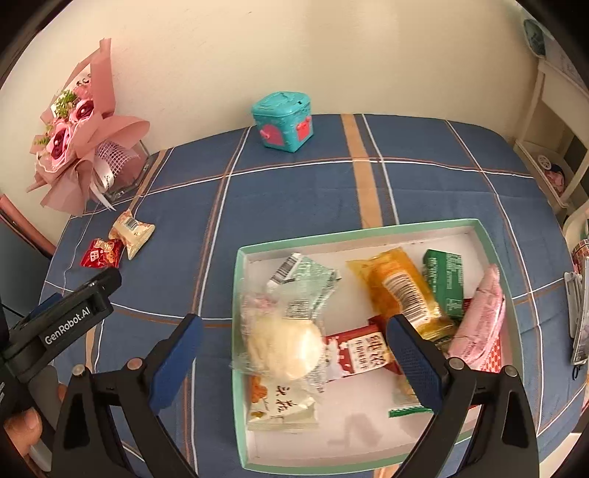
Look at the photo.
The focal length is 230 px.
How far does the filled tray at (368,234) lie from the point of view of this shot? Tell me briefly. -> 22.6 centimeters, roughly.
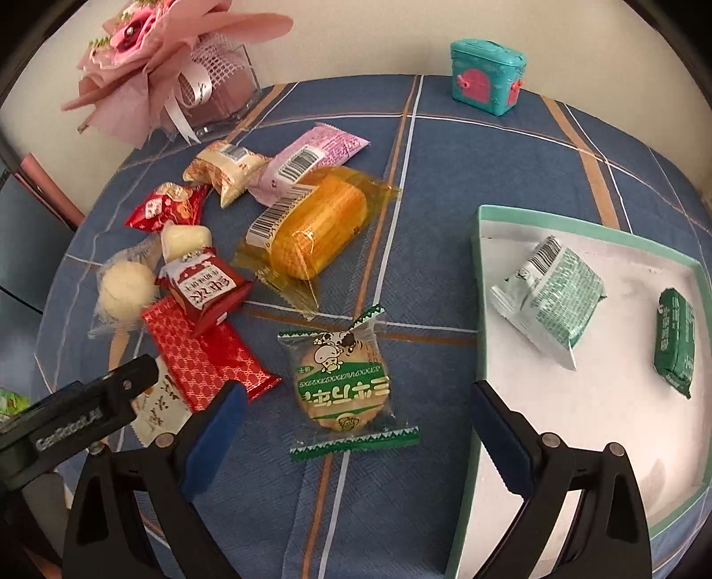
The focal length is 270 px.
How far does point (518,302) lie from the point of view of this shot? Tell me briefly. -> 13.0 centimeters, roughly.
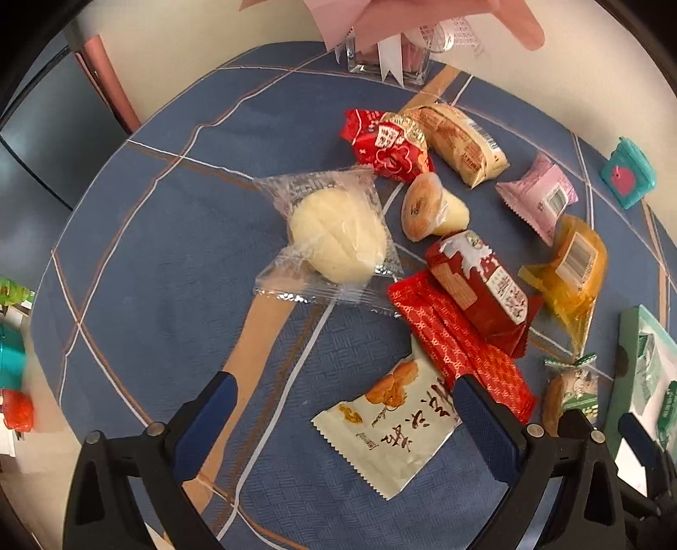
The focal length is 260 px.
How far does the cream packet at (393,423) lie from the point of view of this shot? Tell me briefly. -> 12.2 centimeters, roughly.
